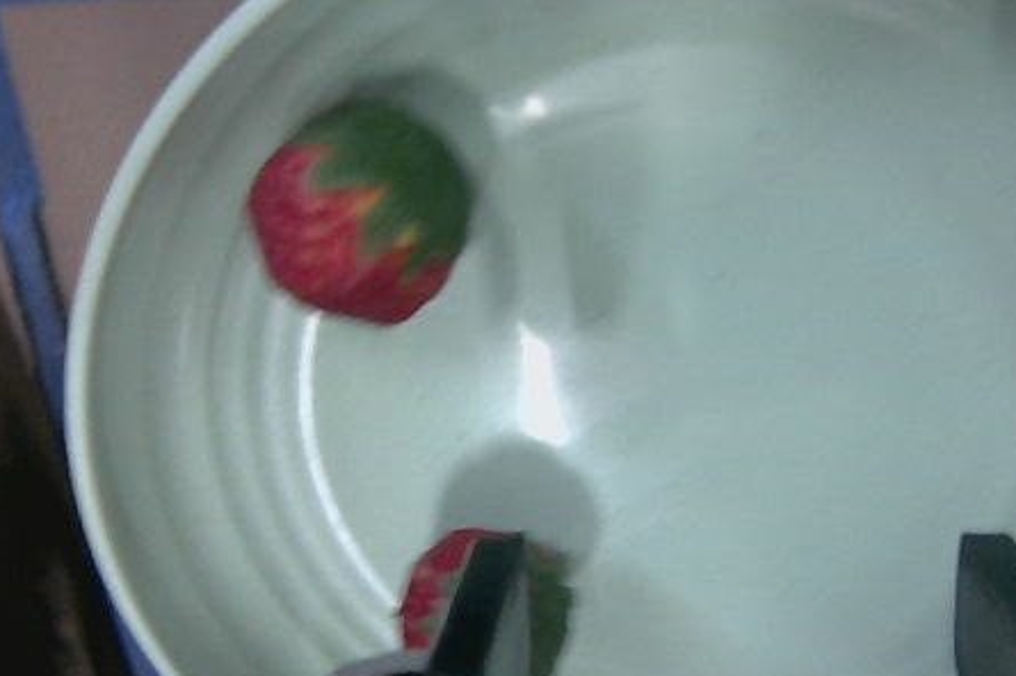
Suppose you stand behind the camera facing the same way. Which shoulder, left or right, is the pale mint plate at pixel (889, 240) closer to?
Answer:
Right.
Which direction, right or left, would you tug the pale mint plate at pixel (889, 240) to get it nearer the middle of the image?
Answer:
Left.
